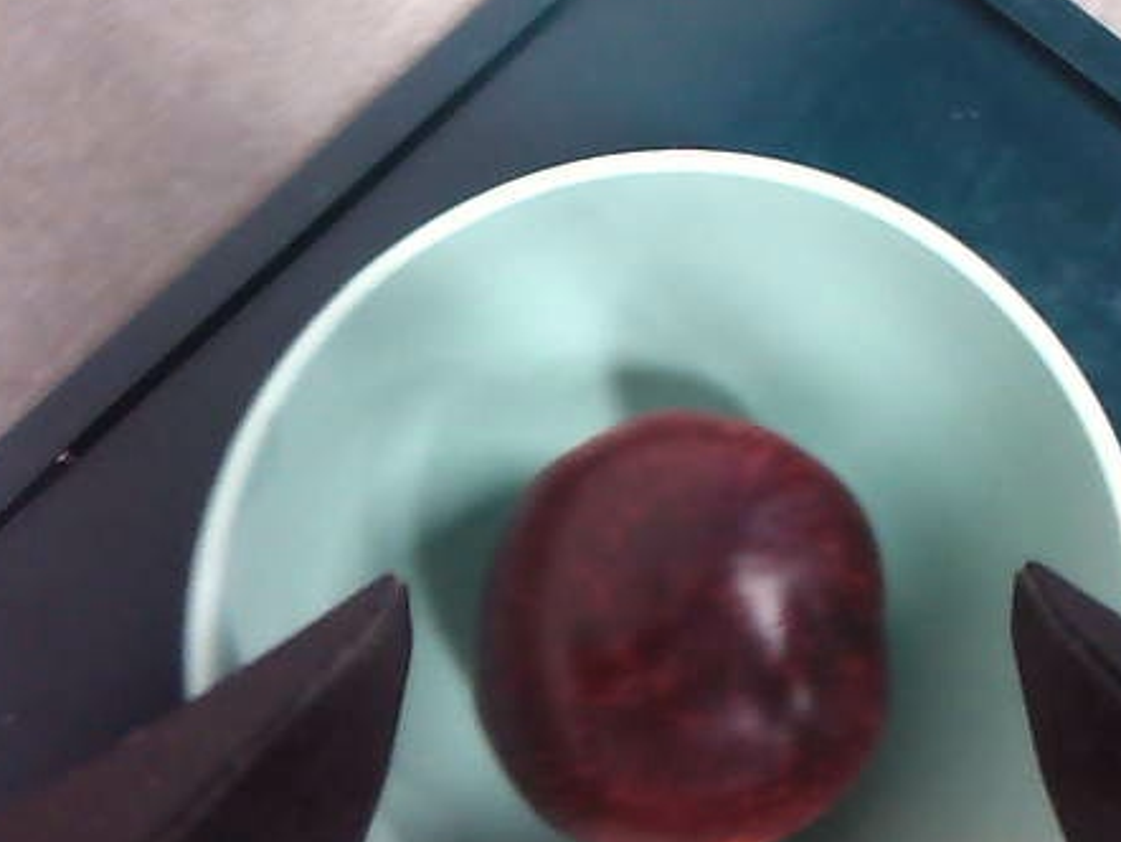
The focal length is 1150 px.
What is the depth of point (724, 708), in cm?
15.1
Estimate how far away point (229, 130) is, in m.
0.22
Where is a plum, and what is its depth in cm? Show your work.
Location: (686, 635)
Edge pixels: (480, 647), (883, 624)
Span in pixels = √((883 - 480)² + (647 - 624)²) = 404 px
True span ≈ 5.8 cm
Distance = focal length · true span / span in pixels = 1150 · 5.8 / 404 = 16.5 cm
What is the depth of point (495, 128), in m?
0.23
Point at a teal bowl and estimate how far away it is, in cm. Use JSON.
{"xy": [432, 353], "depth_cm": 17.5}
